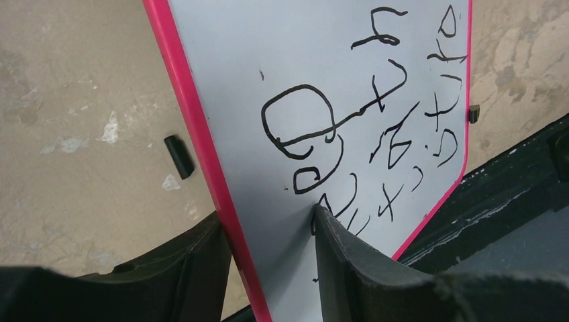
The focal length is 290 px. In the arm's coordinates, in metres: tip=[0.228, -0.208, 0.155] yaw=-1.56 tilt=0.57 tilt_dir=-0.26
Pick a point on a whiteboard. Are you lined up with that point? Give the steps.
Whiteboard: pixel (325, 114)
Going straight down, the gripper lands at: (273, 210)
Error right in the picture: about 0.028 m
Error up in the picture: about 0.048 m
Picture right, in the arm's axes = (cos(yaw), sin(yaw)) = (cos(-1.56), sin(-1.56)) = (0.011, -1.000)
Picture up, in the arm's axes = (-sin(yaw), cos(yaw)) = (1.000, 0.011)
Move = error right * picture right + error up * picture up = 0.028 * (0.011, -1.000) + 0.048 * (1.000, 0.011) = (0.048, -0.027) m
Goal = tip + move = (0.228, -0.208) + (0.048, -0.027) = (0.276, -0.235) m
Length of the move = sqrt(0.048^2 + (-0.027)^2) = 0.055 m
Lined up (within 0.02 m)? 0.055 >= 0.02, so no
